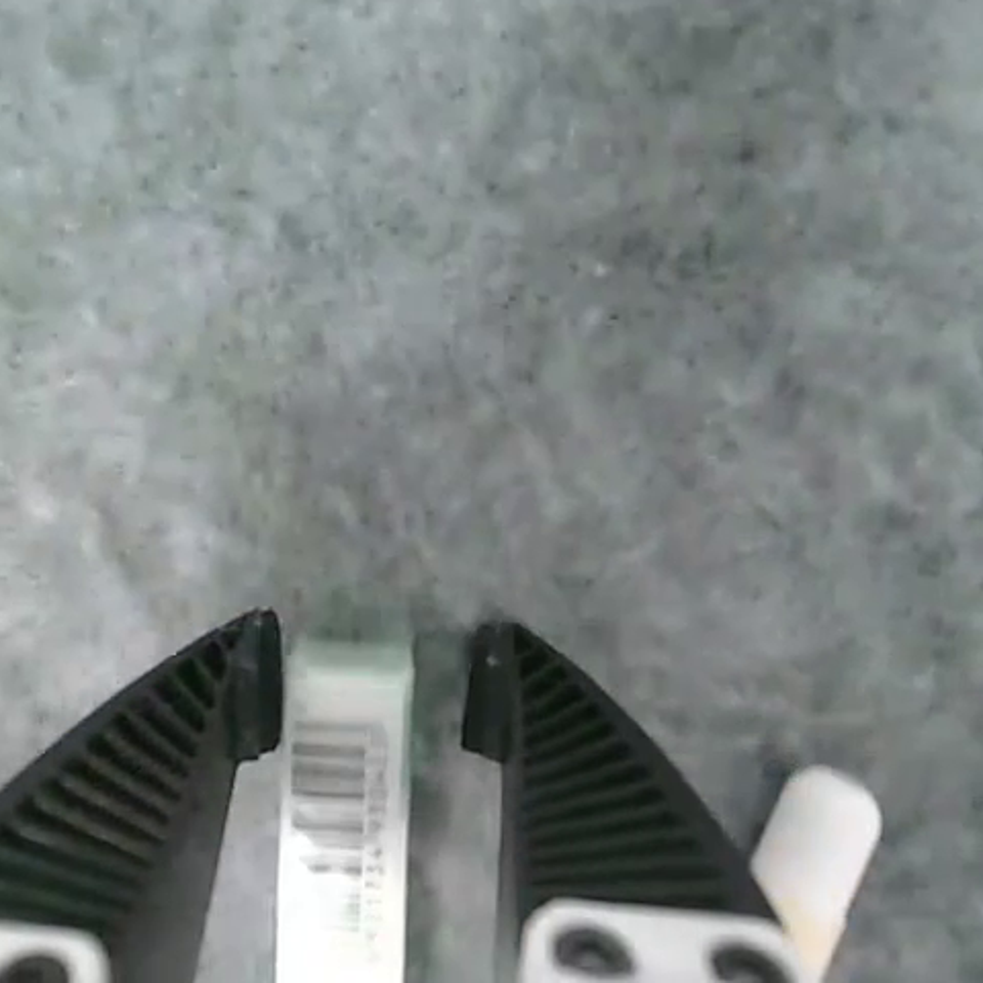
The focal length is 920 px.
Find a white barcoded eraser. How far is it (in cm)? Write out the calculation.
Location: (345, 789)
Endpoints: (281, 808), (408, 811)
Apparent size = sqrt((408 - 281)**2 + (811 - 808)**2) = 127 px
Real size ~ 1.6 cm
Depth = focal length * real size / apparent size = 920 * 1.6 / 127 = 11.6 cm
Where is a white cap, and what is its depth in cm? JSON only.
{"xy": [814, 828], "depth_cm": 11.1}
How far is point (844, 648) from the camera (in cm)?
11.5
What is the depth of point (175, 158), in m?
0.121
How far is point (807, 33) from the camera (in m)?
0.113
